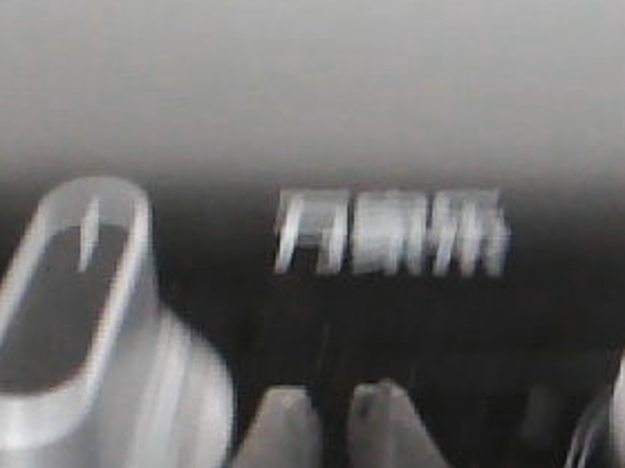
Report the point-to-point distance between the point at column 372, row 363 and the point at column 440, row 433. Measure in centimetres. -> roughly 1.9 centimetres
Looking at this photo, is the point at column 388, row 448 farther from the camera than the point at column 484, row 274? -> no
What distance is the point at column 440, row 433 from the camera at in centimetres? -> 18.9 centimetres.
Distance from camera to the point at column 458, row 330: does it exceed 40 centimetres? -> no
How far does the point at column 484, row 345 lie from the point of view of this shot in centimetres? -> I'd say 20.6 centimetres.
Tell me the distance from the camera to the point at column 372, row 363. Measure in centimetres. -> Estimated at 20.2 centimetres.
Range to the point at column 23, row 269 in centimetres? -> Looks like 15.3 centimetres.
